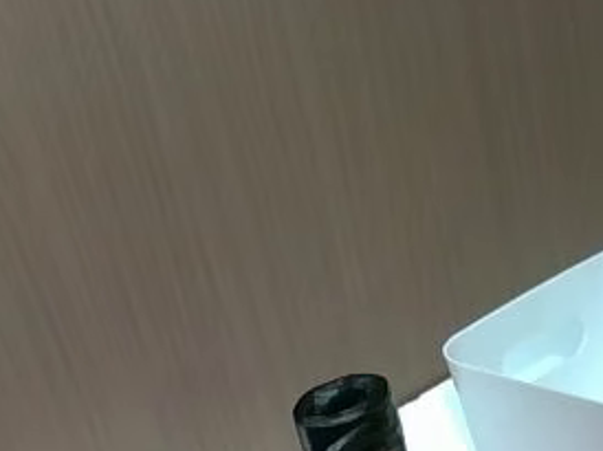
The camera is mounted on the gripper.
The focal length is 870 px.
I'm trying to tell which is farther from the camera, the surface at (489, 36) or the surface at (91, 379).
The surface at (489, 36).
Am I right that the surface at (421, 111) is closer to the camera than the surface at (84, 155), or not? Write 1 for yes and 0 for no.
0
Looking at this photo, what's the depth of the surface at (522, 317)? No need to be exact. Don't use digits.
Fifty-eight centimetres.
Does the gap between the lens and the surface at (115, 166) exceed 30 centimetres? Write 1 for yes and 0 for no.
1
